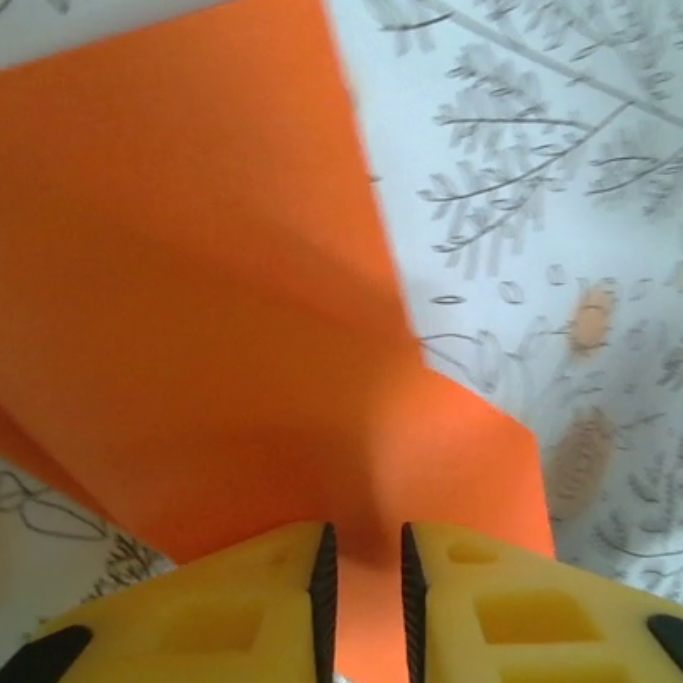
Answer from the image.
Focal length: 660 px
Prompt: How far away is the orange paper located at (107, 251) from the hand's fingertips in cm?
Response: 5 centimeters

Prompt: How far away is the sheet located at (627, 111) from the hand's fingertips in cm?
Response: 11 centimeters

